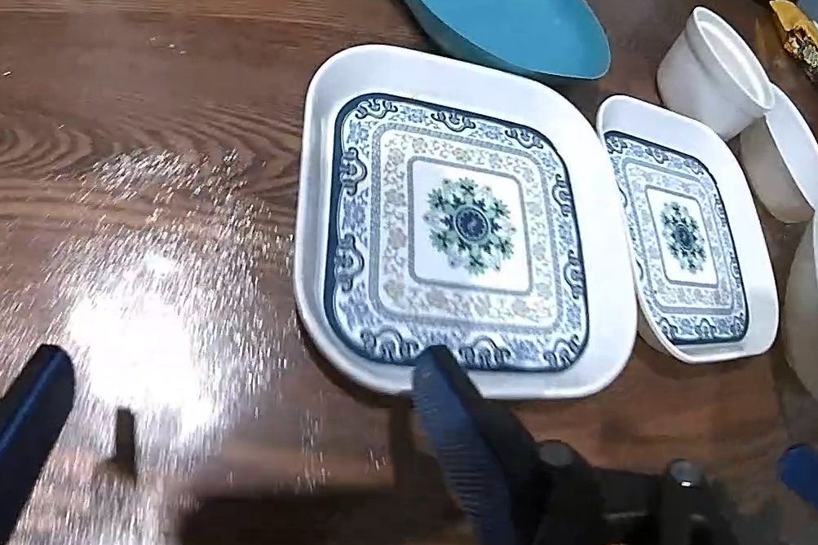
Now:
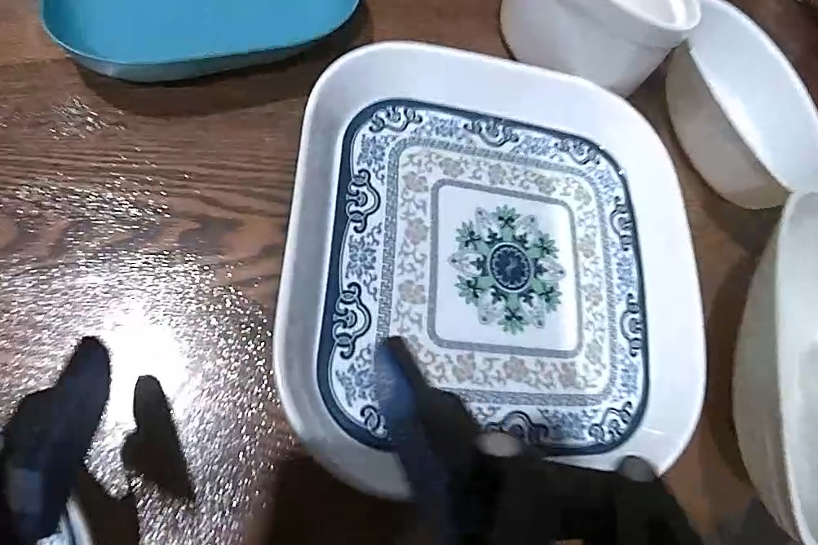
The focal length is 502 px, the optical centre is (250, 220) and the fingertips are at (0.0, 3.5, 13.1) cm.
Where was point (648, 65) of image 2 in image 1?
[743, 124]
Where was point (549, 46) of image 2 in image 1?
[692, 103]
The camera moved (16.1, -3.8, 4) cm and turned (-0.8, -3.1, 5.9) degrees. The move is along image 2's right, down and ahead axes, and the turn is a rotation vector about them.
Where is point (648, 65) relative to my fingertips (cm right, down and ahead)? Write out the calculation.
Same point in image 1: (743, 124)
Lens distortion: too large to triangulate
Depth by eye ≈ 13.9 cm
Right of the camera ≈ 15.1 cm
Down from the camera ≈ -5.9 cm
From the fingertips = (right, down, depth) - fingertips = (15.1, -5.9, 13.9) - (0.0, 3.5, 13.1) = (15.1, -9.4, 0.8) cm
If I closed now, would that point be between the fingertips? no
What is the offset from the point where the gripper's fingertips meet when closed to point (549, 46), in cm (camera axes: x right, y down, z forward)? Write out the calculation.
Same point in image 1: (692, 103)
Lens distortion: too large to triangulate
Depth by eye ≈ 15.5 cm
Right of the camera ≈ 11.1 cm
Down from the camera ≈ -6.5 cm
From the fingertips = (right, down, depth) - fingertips = (11.1, -6.5, 15.5) - (0.0, 3.5, 13.1) = (11.1, -10.0, 2.4) cm
If I closed now, would that point be between the fingertips? no
